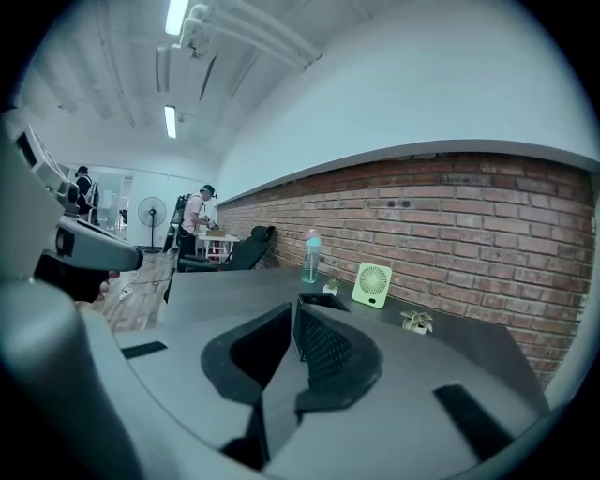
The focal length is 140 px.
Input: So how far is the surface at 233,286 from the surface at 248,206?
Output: 65.8 inches
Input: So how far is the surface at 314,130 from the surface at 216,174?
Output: 166.9 inches
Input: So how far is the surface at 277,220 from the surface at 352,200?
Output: 31.0 inches
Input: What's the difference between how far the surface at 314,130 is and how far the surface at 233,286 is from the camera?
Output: 12.3 inches
